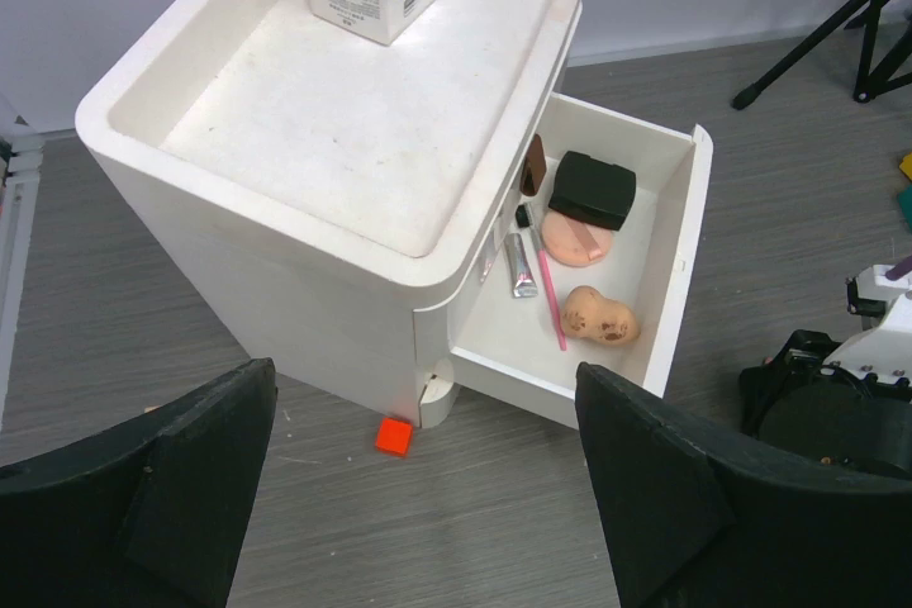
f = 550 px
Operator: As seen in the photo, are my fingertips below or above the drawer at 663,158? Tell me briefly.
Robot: In the photo, the fingertips are below the drawer at 663,158.
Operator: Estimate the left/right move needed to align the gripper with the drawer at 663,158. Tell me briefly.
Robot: 19.1 cm to the right, approximately.
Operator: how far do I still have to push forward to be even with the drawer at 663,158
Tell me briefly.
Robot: 29.7 cm from the fingertips.
